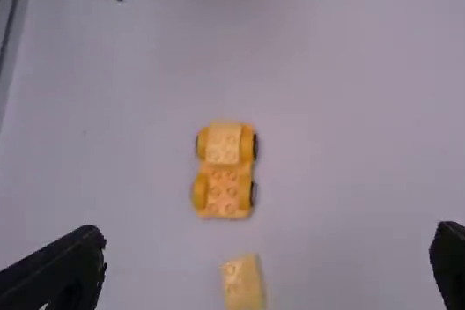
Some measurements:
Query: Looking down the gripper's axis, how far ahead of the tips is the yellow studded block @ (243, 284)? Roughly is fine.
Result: ~0.14 m.
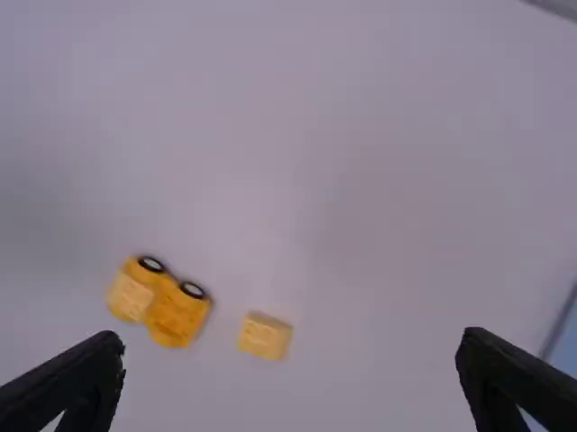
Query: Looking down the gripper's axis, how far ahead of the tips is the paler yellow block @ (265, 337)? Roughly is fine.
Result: ~0.18 m.
